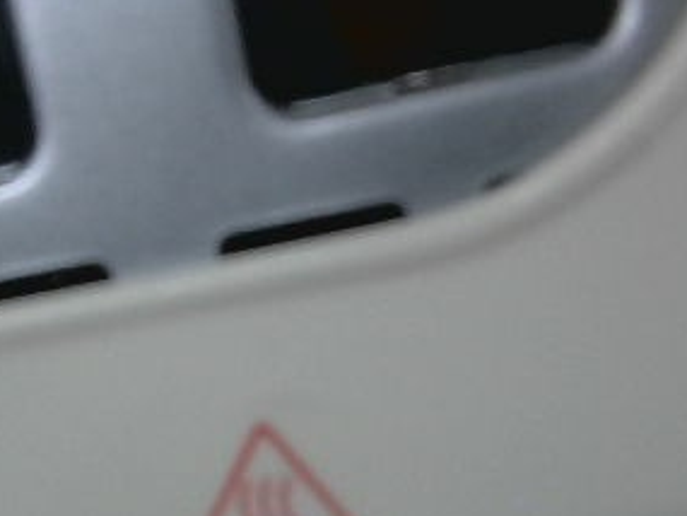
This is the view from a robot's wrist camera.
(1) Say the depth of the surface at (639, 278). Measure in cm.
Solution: 7.5 cm
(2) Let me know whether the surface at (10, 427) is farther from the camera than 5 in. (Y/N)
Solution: N
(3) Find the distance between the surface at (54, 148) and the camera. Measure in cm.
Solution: 8.2 cm
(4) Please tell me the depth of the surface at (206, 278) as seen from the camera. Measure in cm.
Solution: 7.7 cm
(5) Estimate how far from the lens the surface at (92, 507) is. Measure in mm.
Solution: 78 mm
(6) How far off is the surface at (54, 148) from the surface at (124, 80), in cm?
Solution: 0.7 cm
